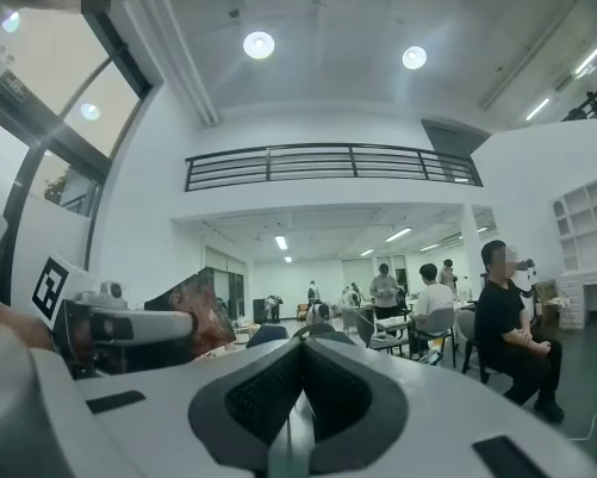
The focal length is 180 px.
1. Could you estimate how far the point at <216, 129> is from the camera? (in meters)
3.79 m
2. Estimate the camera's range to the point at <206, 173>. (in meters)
3.31 m
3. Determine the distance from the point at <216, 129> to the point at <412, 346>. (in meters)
5.76 m
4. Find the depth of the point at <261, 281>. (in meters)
6.56 m
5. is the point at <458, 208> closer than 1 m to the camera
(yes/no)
no
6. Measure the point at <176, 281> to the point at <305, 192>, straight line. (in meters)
2.79 m
